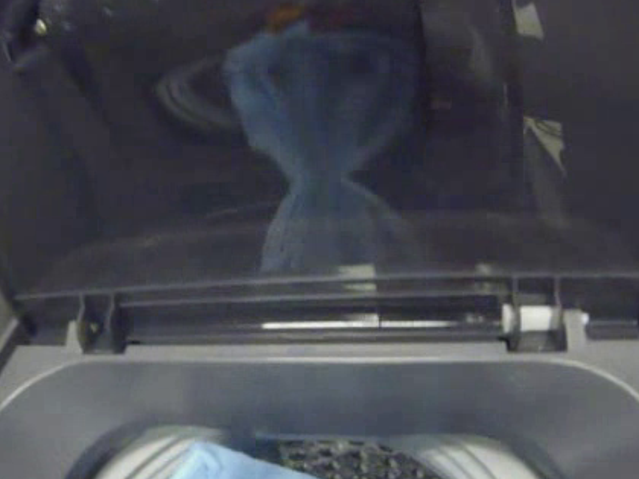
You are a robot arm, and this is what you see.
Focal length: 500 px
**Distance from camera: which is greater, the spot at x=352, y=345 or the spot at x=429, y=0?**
The spot at x=352, y=345

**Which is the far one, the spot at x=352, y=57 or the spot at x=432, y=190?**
The spot at x=432, y=190

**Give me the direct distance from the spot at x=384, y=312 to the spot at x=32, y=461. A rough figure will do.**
21 cm

